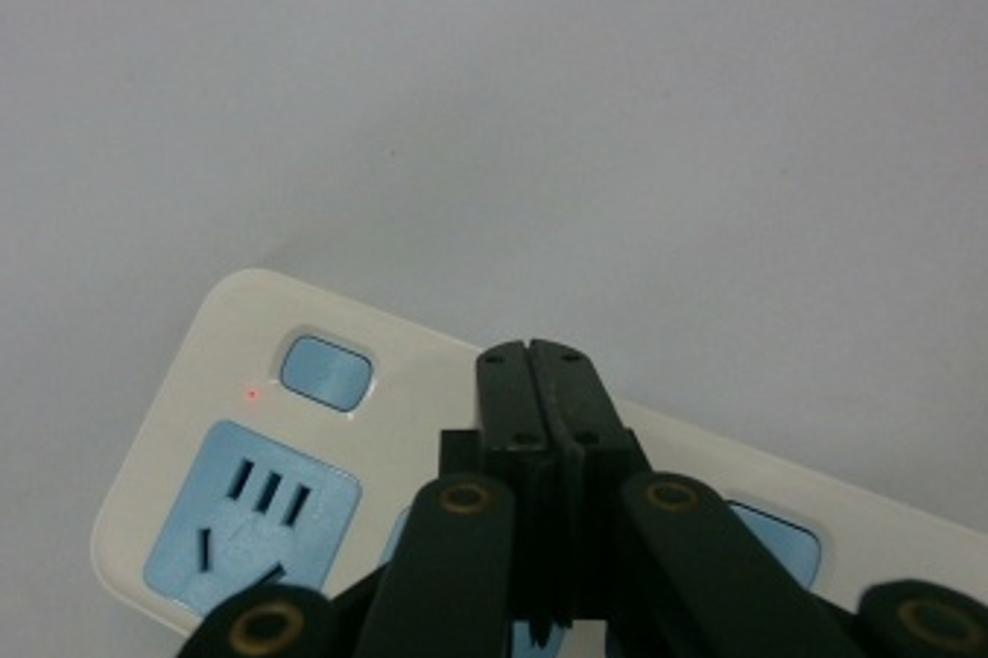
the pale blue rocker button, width roughly 1.1 cm
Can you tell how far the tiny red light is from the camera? roughly 12.6 cm
